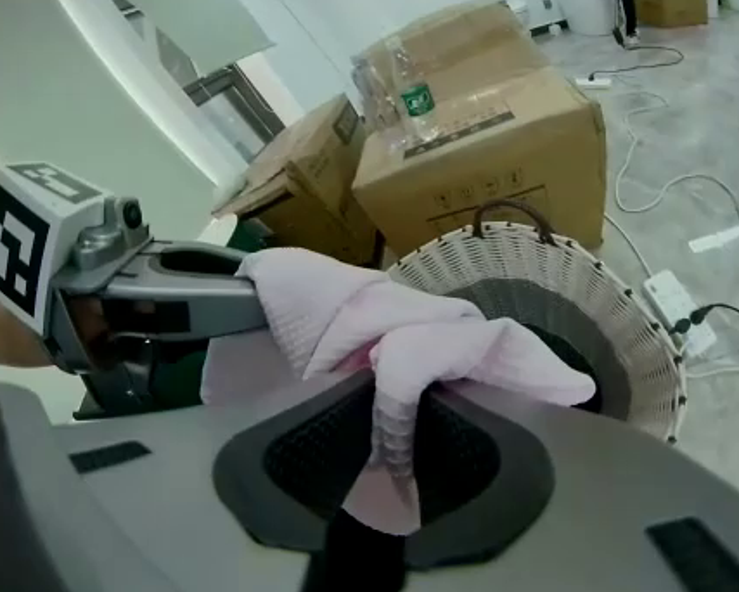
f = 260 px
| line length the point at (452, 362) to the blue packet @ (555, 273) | not visible |
| pixel of the cloth | (397, 421) |
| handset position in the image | handset not found |
| distance camera to the point at (492, 38) | 461 millimetres |
| closest between the point at (378, 16) and the point at (251, 170) | the point at (251, 170) |
| basket pixel | (599, 288) |
